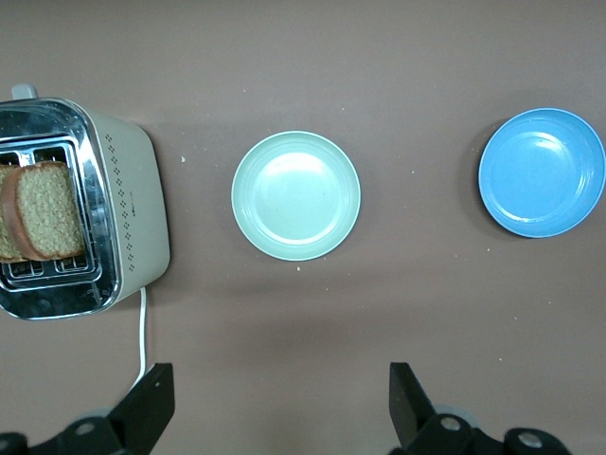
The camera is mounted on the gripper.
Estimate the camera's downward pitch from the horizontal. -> 84 degrees
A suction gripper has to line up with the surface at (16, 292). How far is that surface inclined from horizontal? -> 3 degrees
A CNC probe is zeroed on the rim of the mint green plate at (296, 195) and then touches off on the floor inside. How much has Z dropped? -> 1.6 centimetres
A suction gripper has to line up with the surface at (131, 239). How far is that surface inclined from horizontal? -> 89 degrees
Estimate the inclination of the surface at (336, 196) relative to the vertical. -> 79 degrees
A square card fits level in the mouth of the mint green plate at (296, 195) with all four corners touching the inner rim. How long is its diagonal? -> 18.5 centimetres
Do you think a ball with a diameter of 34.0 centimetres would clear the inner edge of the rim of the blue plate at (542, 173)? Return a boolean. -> False
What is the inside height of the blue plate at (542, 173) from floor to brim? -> 1.5 centimetres
